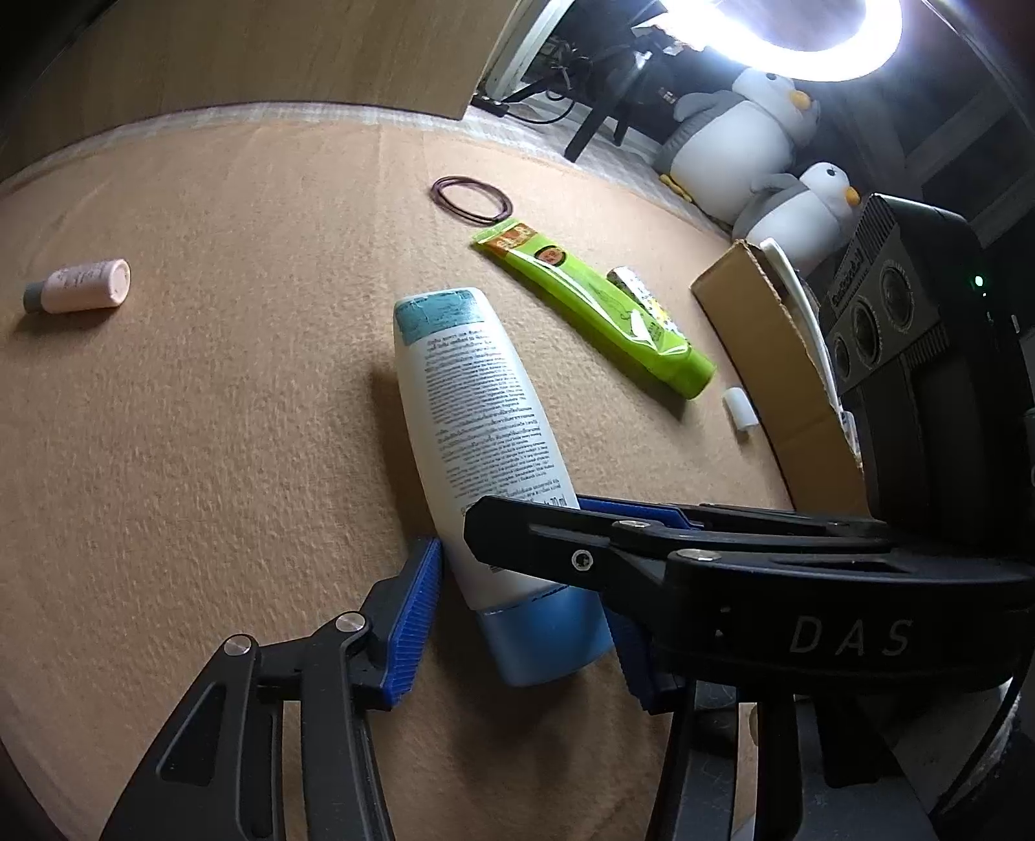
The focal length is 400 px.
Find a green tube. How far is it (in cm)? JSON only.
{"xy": [598, 305], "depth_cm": 20.7}
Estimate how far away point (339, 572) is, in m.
0.116
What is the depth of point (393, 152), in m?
0.211
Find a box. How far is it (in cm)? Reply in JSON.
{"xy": [742, 305], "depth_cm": 26.1}
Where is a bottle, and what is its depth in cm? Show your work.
Position in the image: (476, 422)
Edge pixels: (429, 506), (562, 460)
Apparent size = √((562 - 429)² + (506 - 460)²) = 141 px
True size ≈ 4.5 cm
Distance = focal length · true size / apparent size = 400 · 4.5 / 141 = 12.8 cm
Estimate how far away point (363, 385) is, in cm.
14.4
